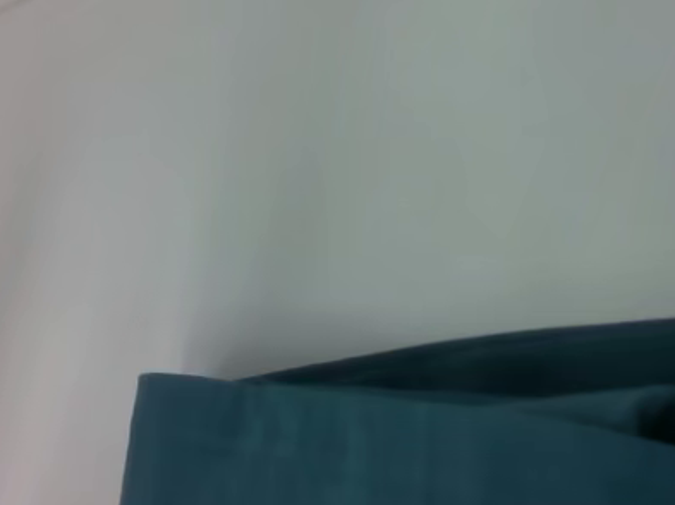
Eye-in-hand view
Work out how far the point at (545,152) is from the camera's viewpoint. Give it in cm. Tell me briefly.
Approximately 29.4 cm.
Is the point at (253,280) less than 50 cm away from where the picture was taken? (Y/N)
Y
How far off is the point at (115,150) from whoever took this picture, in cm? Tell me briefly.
It's roughly 48.6 cm from the lens.
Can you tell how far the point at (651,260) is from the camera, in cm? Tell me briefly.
Maybe 25.8 cm.
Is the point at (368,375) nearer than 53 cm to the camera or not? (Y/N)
Y
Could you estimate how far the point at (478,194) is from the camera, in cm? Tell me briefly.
Roughly 31.0 cm.
